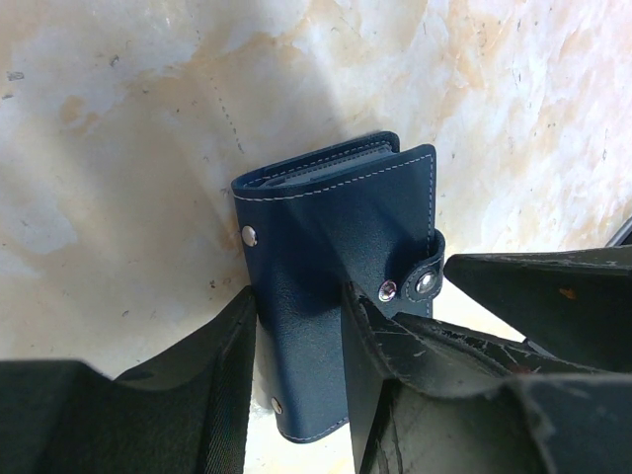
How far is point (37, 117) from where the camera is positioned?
99mm

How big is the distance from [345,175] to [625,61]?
23.7cm

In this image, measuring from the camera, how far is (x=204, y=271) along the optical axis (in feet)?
0.455

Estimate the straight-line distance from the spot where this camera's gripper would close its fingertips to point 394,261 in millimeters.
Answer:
38

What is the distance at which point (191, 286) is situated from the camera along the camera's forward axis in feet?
0.450

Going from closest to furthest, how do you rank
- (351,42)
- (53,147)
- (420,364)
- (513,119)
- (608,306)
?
(420,364), (53,147), (608,306), (351,42), (513,119)

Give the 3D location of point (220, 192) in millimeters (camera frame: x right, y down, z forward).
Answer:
(-30, -14, 134)

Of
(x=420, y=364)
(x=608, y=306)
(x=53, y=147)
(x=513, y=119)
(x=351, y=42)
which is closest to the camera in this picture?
(x=420, y=364)

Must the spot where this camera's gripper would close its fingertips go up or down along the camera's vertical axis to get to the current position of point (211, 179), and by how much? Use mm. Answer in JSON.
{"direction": "up", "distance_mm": 37}

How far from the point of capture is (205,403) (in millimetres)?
63

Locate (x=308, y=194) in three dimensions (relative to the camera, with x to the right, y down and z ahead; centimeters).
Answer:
(-0.2, -1.3, 12.9)

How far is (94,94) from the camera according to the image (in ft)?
0.344

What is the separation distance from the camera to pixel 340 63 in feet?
0.476

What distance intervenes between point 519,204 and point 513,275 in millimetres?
113

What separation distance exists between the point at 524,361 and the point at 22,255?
0.418ft

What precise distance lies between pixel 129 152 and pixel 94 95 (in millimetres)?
17

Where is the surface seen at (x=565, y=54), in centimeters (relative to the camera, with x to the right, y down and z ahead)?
(12.8, -9.4, 22.3)

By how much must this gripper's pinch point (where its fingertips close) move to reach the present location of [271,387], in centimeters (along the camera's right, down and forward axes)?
(-1.2, 3.8, 1.1)

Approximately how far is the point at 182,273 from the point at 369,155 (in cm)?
7.8

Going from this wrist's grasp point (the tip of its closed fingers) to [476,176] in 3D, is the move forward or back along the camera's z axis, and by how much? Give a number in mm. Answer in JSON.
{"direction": "forward", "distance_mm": 61}

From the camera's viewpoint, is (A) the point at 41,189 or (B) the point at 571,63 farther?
(B) the point at 571,63

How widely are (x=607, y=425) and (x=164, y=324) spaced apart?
0.126m

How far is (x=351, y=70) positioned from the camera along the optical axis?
0.487 feet

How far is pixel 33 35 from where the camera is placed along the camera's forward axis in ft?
0.309

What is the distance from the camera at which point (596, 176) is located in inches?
11.37

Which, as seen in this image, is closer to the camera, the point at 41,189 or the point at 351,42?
the point at 41,189

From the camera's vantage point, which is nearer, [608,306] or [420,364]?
[420,364]
